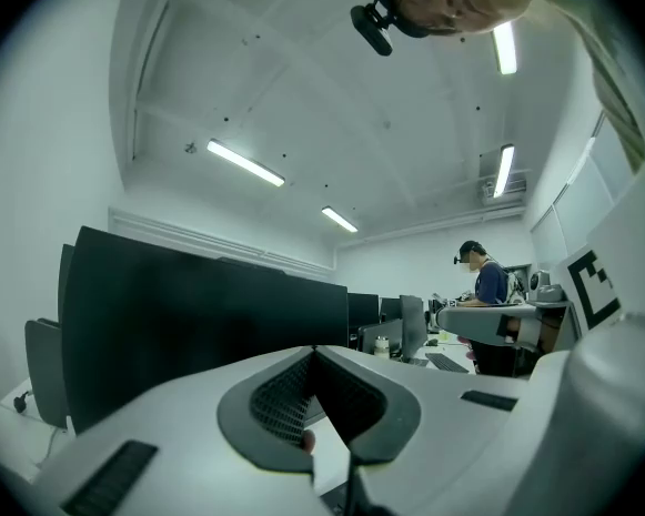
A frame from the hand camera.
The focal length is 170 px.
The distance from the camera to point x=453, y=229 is 132 inches.
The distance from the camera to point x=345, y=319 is 16 inches.
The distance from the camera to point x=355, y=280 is 178 inches.
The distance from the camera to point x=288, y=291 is 12 inches.
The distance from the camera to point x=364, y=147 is 95 inches.
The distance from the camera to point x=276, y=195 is 135 inches.
